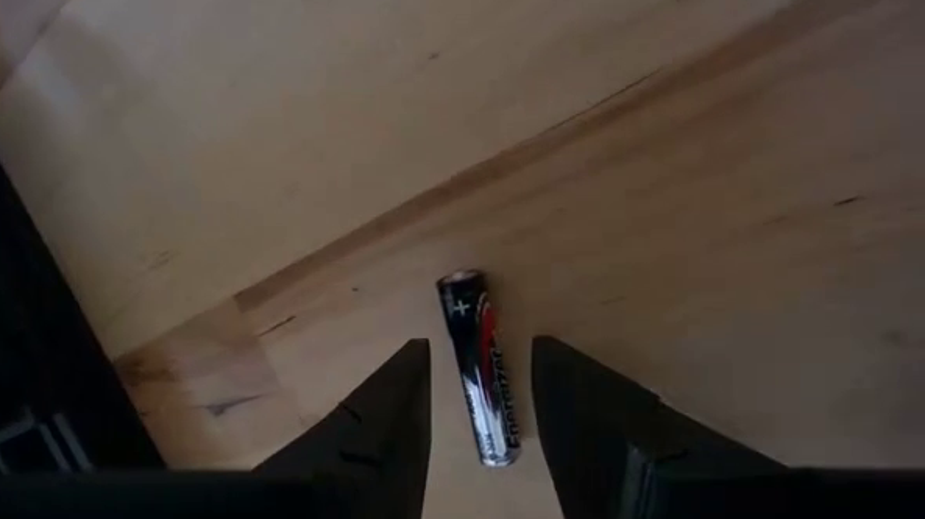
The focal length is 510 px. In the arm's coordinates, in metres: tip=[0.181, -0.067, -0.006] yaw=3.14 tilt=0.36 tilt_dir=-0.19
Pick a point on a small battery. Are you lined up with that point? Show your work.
Small battery: pixel (462, 287)
Where the gripper would land: (476, 362)
Error right in the picture ≈ -0.003 m
Error up in the picture ≈ 0.017 m
Picture right, in the arm's axes = (cos(yaw), sin(yaw)) = (cos(3.14), sin(3.14)) = (-1.000, 0.002)
Picture up, in the arm's axes = (-sin(yaw), cos(yaw)) = (-0.002, -1.000)
Move = error right × picture right + error up × picture up = -0.003 × (-1.000, 0.002) + 0.017 × (-0.002, -1.000) = (0.003, -0.017) m
Goal = tip + move = (0.181, -0.067) + (0.003, -0.017) = (0.184, -0.084) m
Length of the move = √(0.003² + (-0.017)²) = 0.017 m
Lined up (within 0.02 m)? 0.017 < 0.02, so yes
